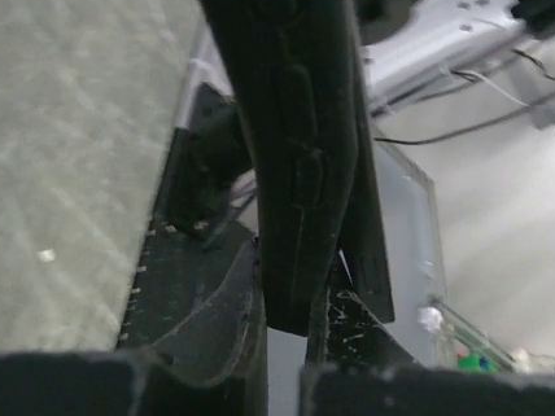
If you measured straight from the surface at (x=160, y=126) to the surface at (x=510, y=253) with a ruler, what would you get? 134.0 cm
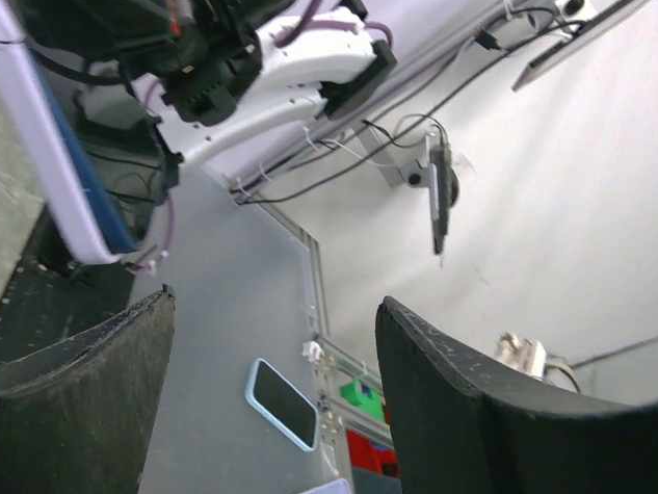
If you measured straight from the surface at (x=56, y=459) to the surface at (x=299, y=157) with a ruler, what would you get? 76.7 cm
